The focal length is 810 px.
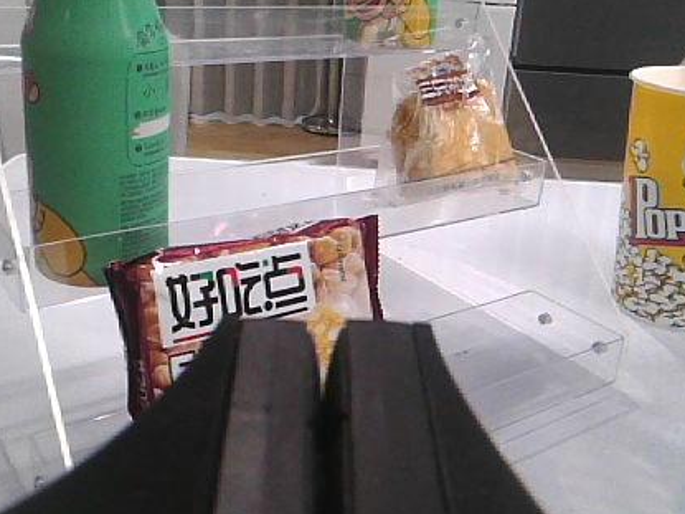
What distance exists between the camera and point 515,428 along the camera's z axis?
1.579 ft

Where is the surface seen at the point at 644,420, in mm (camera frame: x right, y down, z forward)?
(180, 97, 500)

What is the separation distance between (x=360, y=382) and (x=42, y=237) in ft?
1.039

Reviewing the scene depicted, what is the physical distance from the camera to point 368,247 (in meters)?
0.420

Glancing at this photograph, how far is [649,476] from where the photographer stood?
0.450 m

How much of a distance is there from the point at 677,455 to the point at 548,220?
0.373 m

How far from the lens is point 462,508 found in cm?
7.8

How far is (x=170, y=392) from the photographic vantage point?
96mm

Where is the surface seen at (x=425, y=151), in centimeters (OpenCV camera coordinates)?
(5.2, -6.6, 50.5)

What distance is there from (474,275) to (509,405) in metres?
0.194

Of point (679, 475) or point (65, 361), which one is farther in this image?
point (65, 361)

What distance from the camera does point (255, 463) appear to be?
0.271ft

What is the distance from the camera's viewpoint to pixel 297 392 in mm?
97

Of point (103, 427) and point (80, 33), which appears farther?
point (103, 427)

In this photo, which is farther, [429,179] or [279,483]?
[429,179]

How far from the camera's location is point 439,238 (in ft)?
2.461

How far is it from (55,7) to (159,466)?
309mm

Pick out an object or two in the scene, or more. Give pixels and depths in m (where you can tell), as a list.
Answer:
- bread (451, 121): 0.510 m
- maroon cracker packet (251, 306)
